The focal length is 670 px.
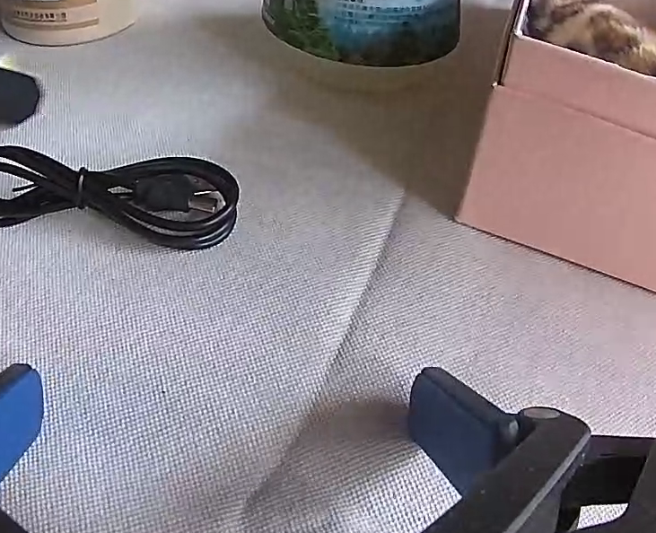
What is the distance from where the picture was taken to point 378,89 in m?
0.261

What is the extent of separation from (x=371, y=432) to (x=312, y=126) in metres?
0.124

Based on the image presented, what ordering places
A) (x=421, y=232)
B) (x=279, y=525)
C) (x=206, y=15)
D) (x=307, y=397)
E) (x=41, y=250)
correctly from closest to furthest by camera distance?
(x=279, y=525) → (x=307, y=397) → (x=41, y=250) → (x=421, y=232) → (x=206, y=15)

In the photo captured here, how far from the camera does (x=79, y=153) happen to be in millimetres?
218

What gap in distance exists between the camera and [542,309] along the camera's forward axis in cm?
19.1

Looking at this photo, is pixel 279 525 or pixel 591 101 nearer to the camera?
pixel 279 525

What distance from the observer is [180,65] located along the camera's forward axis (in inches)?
10.41

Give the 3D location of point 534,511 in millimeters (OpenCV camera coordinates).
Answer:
(25, 29, 73)

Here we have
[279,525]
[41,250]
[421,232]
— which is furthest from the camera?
[421,232]

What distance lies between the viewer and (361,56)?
0.243 m

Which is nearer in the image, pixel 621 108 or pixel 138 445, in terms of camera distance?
pixel 138 445

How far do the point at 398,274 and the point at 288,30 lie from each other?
0.114 metres

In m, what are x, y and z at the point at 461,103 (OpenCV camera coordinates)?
(0.055, -0.065, 0.263)

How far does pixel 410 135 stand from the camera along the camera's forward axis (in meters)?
0.244

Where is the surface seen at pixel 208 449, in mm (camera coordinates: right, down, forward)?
(-26, 42, 148)

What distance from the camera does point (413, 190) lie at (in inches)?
8.74

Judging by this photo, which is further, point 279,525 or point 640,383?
point 640,383

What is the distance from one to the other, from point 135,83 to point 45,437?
6.23 inches

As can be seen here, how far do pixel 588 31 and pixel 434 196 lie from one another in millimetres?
105

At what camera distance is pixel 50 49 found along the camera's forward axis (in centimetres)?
26.9

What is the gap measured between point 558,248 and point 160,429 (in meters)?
0.131

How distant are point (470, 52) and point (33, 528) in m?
0.265

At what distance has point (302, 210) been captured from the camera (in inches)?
8.25
